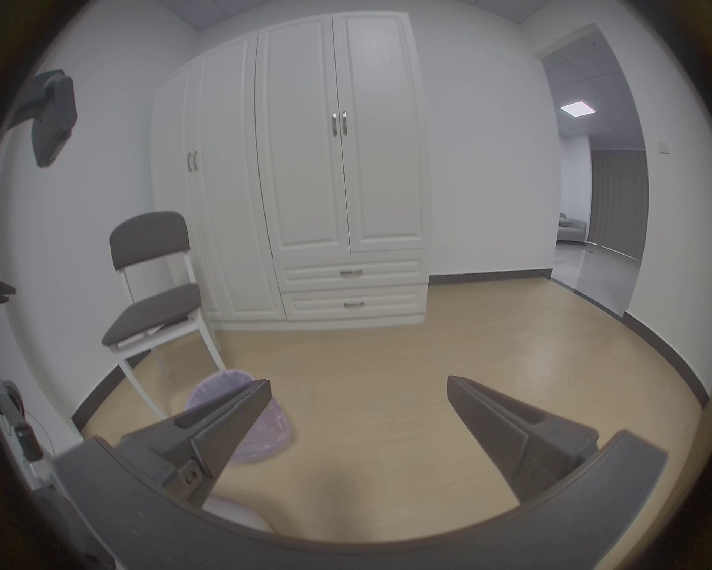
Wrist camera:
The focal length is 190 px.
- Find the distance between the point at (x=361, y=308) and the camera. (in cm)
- Maybe 104.2 centimeters.
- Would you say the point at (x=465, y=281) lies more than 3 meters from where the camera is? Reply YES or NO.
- NO
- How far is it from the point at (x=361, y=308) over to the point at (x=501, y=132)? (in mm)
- Approximately 1782 millimeters.
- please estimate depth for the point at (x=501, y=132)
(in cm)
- That's 105.8 centimeters.
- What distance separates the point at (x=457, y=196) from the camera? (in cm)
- The point at (x=457, y=196) sits about 129.2 centimeters away.
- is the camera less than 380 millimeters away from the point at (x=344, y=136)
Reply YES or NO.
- NO
